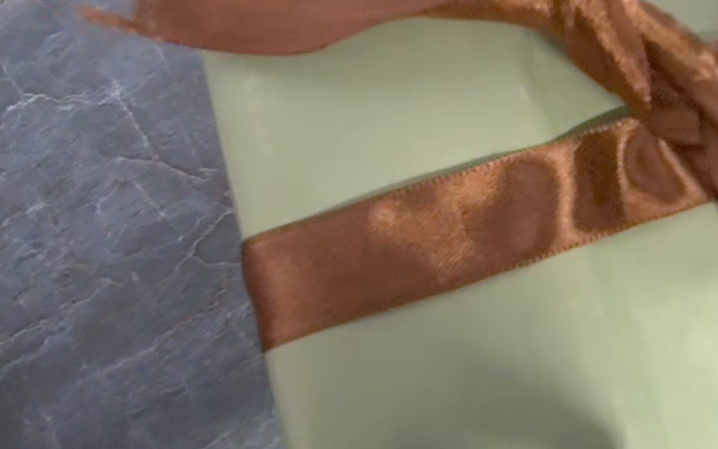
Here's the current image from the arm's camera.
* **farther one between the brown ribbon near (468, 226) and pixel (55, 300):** Pixel (55, 300)
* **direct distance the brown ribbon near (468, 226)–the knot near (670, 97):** 0.047 meters
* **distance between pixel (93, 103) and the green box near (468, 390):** 0.152 meters
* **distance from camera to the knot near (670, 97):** 0.091 meters
